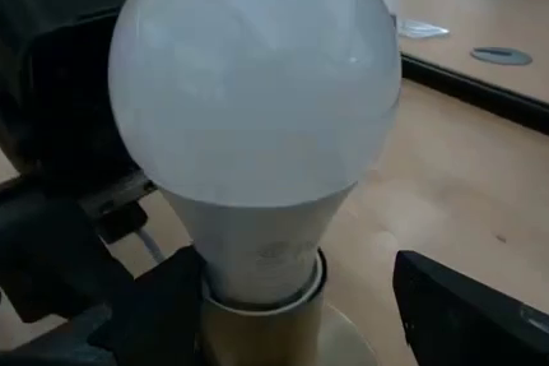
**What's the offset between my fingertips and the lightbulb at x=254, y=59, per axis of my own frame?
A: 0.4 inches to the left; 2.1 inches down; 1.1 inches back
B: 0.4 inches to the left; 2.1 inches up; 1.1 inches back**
B: 0.4 inches to the left; 2.1 inches up; 1.1 inches back

